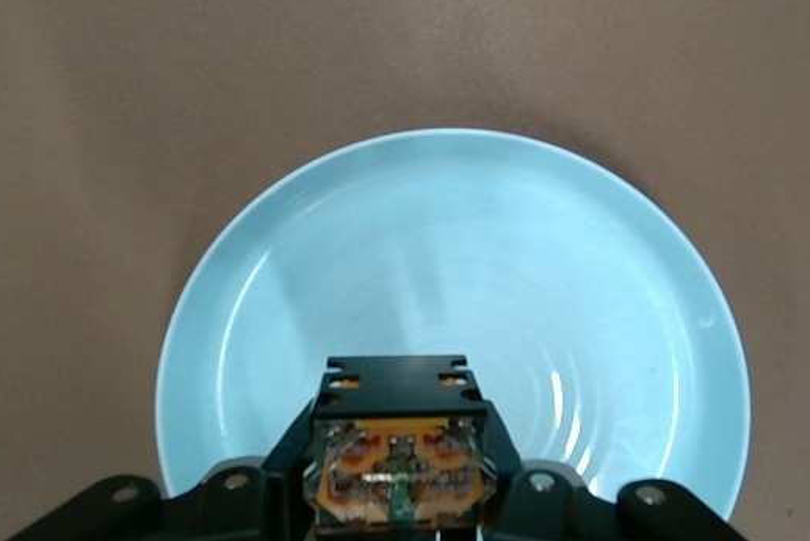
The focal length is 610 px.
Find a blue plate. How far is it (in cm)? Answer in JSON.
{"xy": [499, 248], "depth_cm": 20.0}
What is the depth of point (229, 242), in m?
0.187
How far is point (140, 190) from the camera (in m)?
0.204
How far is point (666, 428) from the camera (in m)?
0.203
